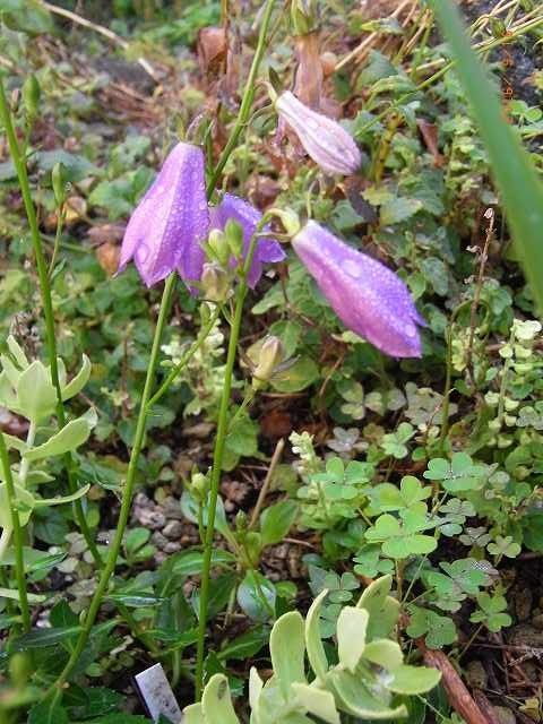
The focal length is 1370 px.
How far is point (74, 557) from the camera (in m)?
0.46
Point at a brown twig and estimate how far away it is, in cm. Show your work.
Location: (477, 292)
Opposite edges: (473, 389), (491, 208)
Size in the image = sqrt((491 - 473)^2 + (389 - 208)^2) = 182 px
Physical size: about 5.8 cm
Depth = focal length * physical size / size in the image = 1370 * 5.8 / 182 = 43.7 cm
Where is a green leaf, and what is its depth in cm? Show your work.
Location: (316, 638)
Opposite edges: (317, 596), (318, 678)
Size in the image = sqrt((318 - 317)^2 + (678 - 596)^2) = 82 px
Physical size: about 1.9 cm
Depth = focal length * physical size / size in the image = 1370 * 1.9 / 82 = 31.7 cm
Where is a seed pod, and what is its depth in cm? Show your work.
Location: (268, 360)
Opposite edges: (256, 388), (277, 337)
Size in the image = sqrt((277 - 256)^2 + (388 - 337)^2) = 55 px
Physical size: about 1.4 cm
Depth = focal length * physical size / size in the image = 1370 * 1.4 / 55 = 34.9 cm
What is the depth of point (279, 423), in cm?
52.0
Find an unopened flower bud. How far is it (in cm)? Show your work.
Location: (320, 136)
Opposite edges: (278, 97), (356, 170)
Size in the image = sqrt((356 - 278)^2 + (170 - 97)^2) = 107 px
Physical size: about 2.7 cm
Depth = focal length * physical size / size in the image = 1370 * 2.7 / 107 = 34.6 cm
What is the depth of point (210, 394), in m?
0.50
